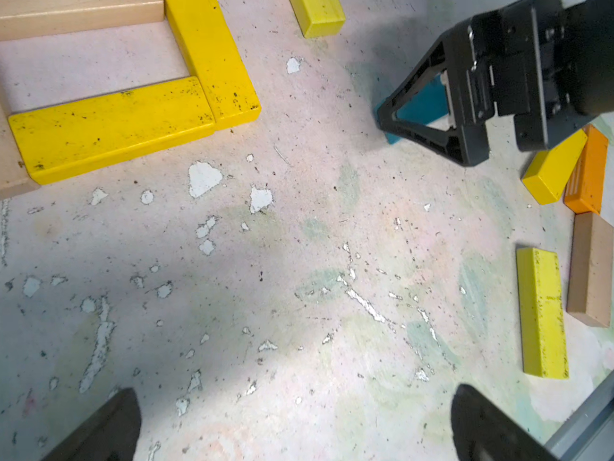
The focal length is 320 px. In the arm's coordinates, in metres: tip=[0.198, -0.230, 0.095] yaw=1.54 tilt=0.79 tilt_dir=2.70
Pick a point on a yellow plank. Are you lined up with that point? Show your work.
Yellow plank: pixel (197, 21)
Going straight down, the gripper lands at: (238, 348)
Gap right in the image: about -0.033 m
Gap up in the image: about 0.170 m
Image right, in the arm's axes = (cos(yaw), sin(yaw)) = (cos(1.54), sin(1.54)) = (0.031, 1.000)
Image up, in the arm's axes = (-sin(yaw), cos(yaw)) = (-1.000, 0.031)
Move = gap right * image right + gap up * image up = -0.033 * (0.031, 1.000) + 0.170 * (-1.000, 0.031) = (-0.171, -0.028) m
Goal = tip + move = (0.198, -0.230) + (-0.171, -0.028) = (0.027, -0.258) m
Length of the move = sqrt((-0.171)^2 + (-0.028)^2) = 0.173 m
Lined up (within 0.02 m)? 0.173 >= 0.02, so no
